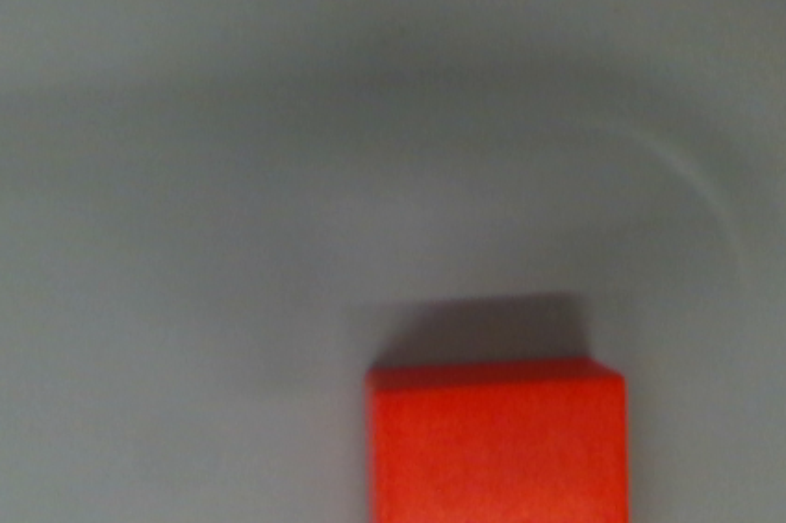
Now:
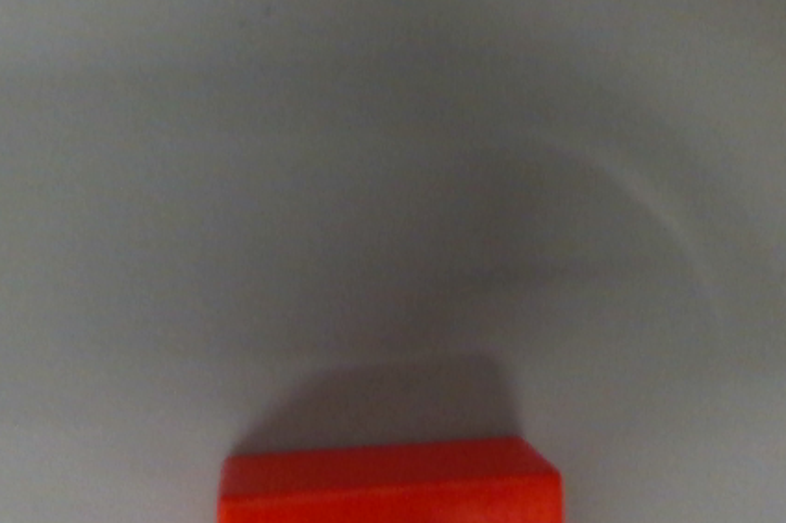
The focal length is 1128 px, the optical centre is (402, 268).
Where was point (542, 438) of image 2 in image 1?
[606, 358]
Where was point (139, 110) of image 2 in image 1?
[304, 108]
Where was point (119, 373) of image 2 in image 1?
[288, 307]
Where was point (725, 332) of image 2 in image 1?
[749, 276]
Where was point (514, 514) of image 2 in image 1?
[589, 408]
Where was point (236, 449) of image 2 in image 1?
[374, 365]
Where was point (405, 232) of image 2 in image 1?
[502, 200]
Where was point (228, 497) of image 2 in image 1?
[379, 394]
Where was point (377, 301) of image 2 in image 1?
[480, 252]
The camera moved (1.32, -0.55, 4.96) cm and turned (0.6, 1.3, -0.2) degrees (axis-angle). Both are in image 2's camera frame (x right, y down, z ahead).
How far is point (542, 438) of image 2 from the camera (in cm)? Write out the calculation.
In image 1: (606, 358)
Lens distortion: small
Corrected for the turn = (606, 358) rotated by (-0.6, -1.3, 0.2) degrees = (580, 370)
Parallax in y = 370 − 438 = -68 px
Pixels from centre = 370 − 268 = 102 px
Depth = (focal length × move down − pixels from centre × move ahead) ÷ parallax = (1128 × (-0.55) − 102 × 4.96) ÷ (-68) = (-620.4 − 505.92) ÷ (-68) = -1126.32 ÷ (-68) = 16.6 cm
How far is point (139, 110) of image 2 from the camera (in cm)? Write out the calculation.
In image 1: (304, 108)
Lens distortion: small
Corrected for the turn = (304, 108) rotated by (-0.6, -1.3, 0.2) degrees = (279, 119)
Parallax in x = 279 − 139 = 140 px
Pixels from centre = 279 − 402 = -123 px
Depth = (focal length × move right − pixels from centre × move ahead) ÷ parallax = (1128 × 1.32 − (-123) × 4.96) ÷ 140 = (1488.96 − (-610.08)) ÷ 140 = 2099.04 ÷ 140 = 15.0 cm
